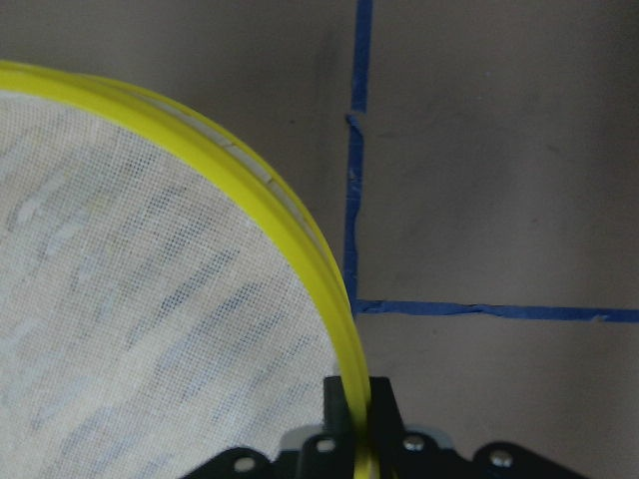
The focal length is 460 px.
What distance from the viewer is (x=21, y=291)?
6.46 inches

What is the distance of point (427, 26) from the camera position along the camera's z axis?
0.944 ft

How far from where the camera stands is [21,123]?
0.145m

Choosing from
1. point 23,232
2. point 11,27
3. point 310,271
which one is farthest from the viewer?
point 11,27

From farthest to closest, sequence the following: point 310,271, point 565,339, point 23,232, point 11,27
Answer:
point 565,339 > point 11,27 > point 23,232 > point 310,271

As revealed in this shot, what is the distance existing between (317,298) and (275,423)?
0.066 m

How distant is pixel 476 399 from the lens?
1.126 ft

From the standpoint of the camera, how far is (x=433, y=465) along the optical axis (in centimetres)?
10.5

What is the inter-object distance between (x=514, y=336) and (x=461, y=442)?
3.61 inches

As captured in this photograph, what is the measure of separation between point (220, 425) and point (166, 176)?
0.305ft

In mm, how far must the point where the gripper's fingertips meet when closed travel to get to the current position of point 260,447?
41

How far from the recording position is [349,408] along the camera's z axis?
13.3 cm

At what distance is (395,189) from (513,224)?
8.4 centimetres

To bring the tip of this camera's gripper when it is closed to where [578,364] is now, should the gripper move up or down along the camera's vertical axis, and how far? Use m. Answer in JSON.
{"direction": "down", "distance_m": 0.034}

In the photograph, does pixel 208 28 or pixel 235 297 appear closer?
pixel 235 297

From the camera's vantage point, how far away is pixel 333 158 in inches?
12.01

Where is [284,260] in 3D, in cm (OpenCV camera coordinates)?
(-1.3, 0.7, 15.7)

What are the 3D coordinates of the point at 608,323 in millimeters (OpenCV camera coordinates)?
(205, 60, 330)

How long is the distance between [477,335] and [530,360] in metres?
0.045

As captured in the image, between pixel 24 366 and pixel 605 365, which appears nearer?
pixel 24 366

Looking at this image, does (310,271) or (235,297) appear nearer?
(310,271)

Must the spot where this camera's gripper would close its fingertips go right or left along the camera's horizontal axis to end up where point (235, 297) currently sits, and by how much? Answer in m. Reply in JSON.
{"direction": "left", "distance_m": 0.042}

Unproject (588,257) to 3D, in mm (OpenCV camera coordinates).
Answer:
(184, 13, 320)

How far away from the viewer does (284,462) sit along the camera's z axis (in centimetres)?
11.4

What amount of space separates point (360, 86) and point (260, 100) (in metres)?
0.065

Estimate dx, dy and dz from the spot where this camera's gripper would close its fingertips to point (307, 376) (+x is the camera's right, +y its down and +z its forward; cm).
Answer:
(-1.7, -0.9, 0.4)

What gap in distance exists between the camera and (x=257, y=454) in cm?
10.9
